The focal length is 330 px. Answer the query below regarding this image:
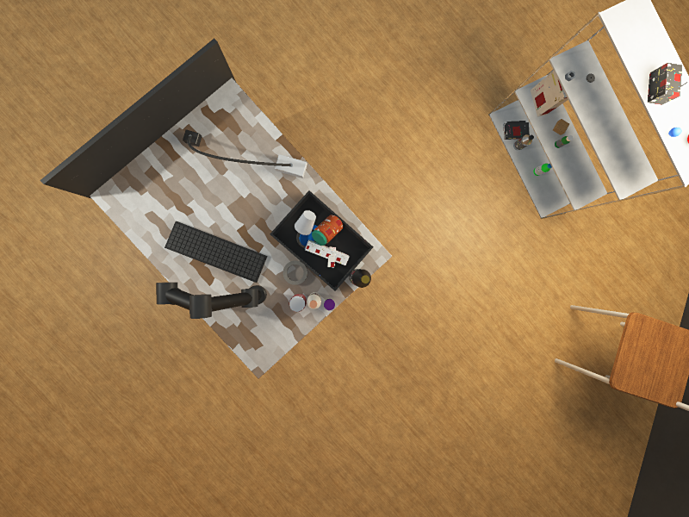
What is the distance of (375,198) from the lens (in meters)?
2.218

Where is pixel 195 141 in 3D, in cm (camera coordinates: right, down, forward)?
(-66.2, -51.7, 147.8)

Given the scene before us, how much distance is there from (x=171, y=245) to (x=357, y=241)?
2.733ft

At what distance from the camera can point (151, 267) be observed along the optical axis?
2.111m

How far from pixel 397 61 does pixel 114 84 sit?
1.845 meters

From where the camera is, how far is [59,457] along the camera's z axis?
204.4 centimetres

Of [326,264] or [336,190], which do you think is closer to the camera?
[326,264]

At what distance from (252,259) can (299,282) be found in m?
0.232

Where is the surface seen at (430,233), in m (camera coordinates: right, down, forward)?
(0.575, -0.165, 2.237)

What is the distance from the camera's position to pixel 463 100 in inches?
89.68

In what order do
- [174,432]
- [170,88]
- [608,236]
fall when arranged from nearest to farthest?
1. [170,88]
2. [174,432]
3. [608,236]

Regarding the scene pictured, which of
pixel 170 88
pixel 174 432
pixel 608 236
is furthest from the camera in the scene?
pixel 608 236

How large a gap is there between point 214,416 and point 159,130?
5.547ft

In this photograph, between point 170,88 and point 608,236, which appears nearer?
point 170,88

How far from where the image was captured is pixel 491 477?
221.8 cm

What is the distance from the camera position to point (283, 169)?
150.0 cm

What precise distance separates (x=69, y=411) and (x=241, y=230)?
1.713 meters

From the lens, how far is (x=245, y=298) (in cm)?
128.0

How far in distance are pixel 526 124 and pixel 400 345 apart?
5.680 feet

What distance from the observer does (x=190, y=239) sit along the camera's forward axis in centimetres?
148.6

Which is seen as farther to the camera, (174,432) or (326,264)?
(174,432)

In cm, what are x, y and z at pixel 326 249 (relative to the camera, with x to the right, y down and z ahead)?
(-7.7, -4.0, 146.3)

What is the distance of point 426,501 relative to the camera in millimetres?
2185
